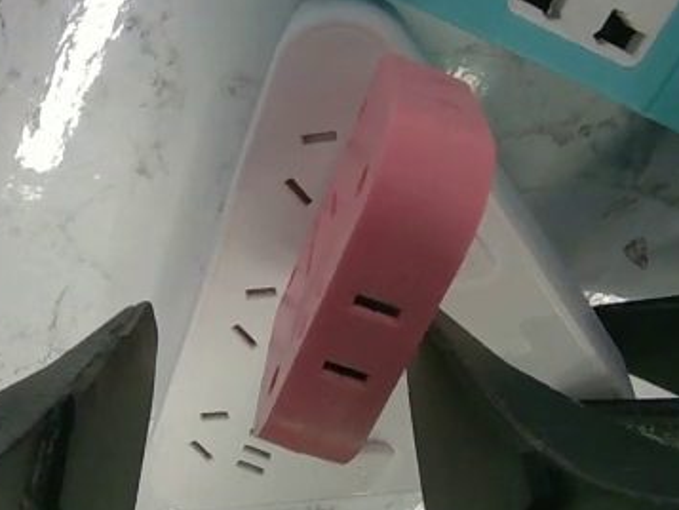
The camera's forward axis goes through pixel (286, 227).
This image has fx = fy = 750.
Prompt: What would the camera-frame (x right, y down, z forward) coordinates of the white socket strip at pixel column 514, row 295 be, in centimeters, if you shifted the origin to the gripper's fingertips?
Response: [5.3, -0.3, 1.9]

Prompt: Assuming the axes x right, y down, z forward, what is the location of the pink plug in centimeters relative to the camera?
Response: [1.6, -0.2, 10.3]

